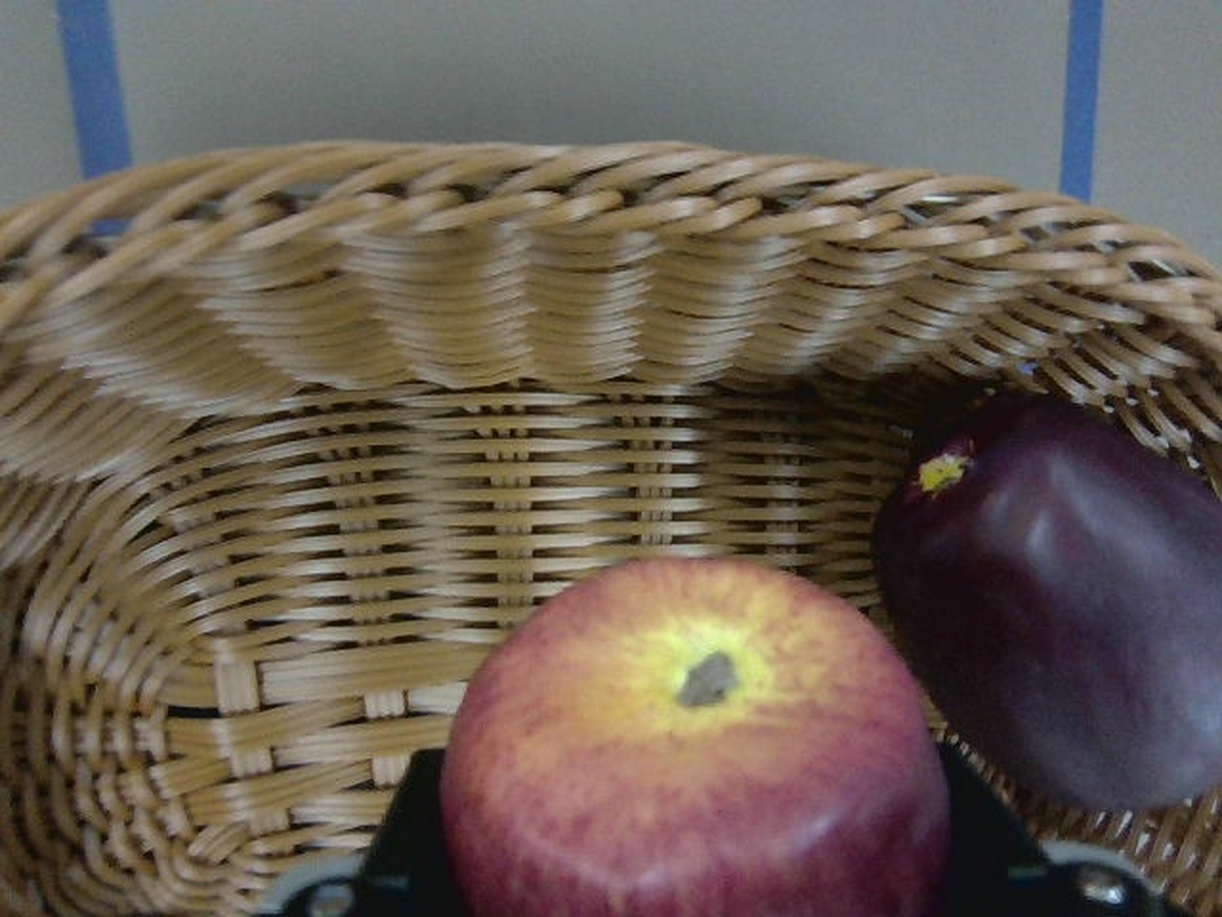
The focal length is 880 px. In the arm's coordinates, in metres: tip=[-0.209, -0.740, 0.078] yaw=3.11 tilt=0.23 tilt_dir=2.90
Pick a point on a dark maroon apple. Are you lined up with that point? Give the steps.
Dark maroon apple: pixel (1051, 553)
Spot straight below the gripper: (610, 663)
Offset right in the picture ≈ 0.082 m
Offset up in the picture ≈ 0.035 m
Picture right, in the arm's axes = (cos(yaw), sin(yaw)) = (cos(3.11), sin(3.11)) = (-1.000, 0.032)
Picture up, in the arm's axes = (-sin(yaw), cos(yaw)) = (-0.032, -1.000)
Move = offset right × picture right + offset up × picture up = 0.082 × (-1.000, 0.032) + 0.035 × (-0.032, -1.000) = (-0.083, -0.032) m
New position = tip + move = (-0.209, -0.740) + (-0.083, -0.032) = (-0.292, -0.772) m
Length of the move = √((-0.083)² + (-0.032)²) = 0.089 m
Lined up (within 0.02 m)? 0.089 ≥ 0.02, so no
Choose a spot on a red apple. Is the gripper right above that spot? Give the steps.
Red apple: pixel (694, 740)
Spot straight below the gripper: (610, 663)
Offset right in the picture ≈ -0.007 m (measured in the arm's xy plane; from this camera angle, the point appears right of the landing spot)
Offset up in the picture ≈ 0.024 m (measured in the arm's xy plane; from this camera angle, the point appears below the landing spot)
Picture right, in the arm's axes = (cos(yaw), sin(yaw)) = (cos(3.11), sin(3.11)) = (-1.000, 0.032)
Picture up, in the arm's axes = (-sin(yaw), cos(yaw)) = (-0.032, -1.000)
Move = offset right × picture right + offset up × picture up = -0.007 × (-1.000, 0.032) + 0.024 × (-0.032, -1.000) = (0.006, -0.024) m
New position = tip + move = (-0.209, -0.740) + (0.006, -0.024) = (-0.203, -0.764) m
Length of the move = √(0.006² + (-0.024)²) = 0.025 m
Lined up (within 0.02 m)? 0.025 ≥ 0.02, so no
